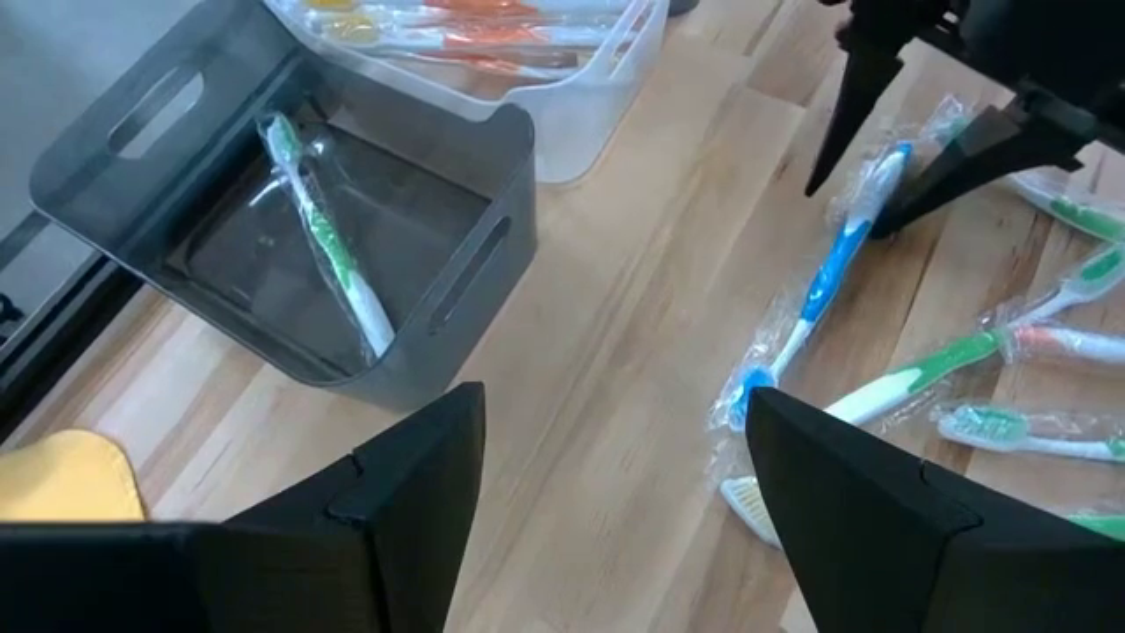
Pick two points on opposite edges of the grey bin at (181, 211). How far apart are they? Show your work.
Physical size ≈ 15.1 cm
Edges: (210, 323), (370, 81)
Apparent size = √((370 - 210)² + (323 - 81)²) = 290 px
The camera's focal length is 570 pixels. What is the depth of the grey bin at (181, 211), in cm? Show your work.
Depth = focal length · physical size / apparent size = 570 · 15.1 / 290 = 29.7 cm
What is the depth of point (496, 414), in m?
0.269
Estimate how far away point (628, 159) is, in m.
0.317
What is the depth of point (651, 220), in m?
0.301
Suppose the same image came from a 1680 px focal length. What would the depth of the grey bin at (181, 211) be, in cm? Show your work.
Depth = focal length · physical size / apparent size = 1680 · 15.1 / 290 = 87.5 cm
